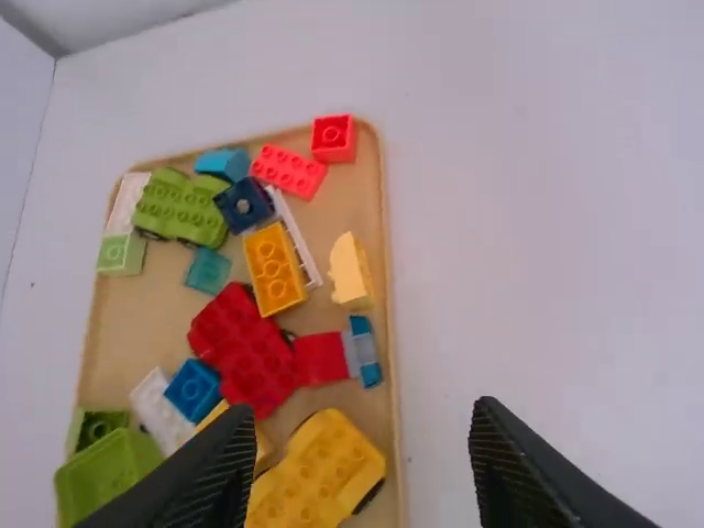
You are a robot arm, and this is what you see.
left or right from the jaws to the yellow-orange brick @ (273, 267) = left
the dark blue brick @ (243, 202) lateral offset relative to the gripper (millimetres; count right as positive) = -88
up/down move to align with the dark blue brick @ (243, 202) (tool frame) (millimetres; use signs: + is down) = 24
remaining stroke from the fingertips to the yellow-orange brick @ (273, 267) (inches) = 8
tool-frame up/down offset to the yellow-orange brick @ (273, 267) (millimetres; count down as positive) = 63
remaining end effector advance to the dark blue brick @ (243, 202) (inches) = 9
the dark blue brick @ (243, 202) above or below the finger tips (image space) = above
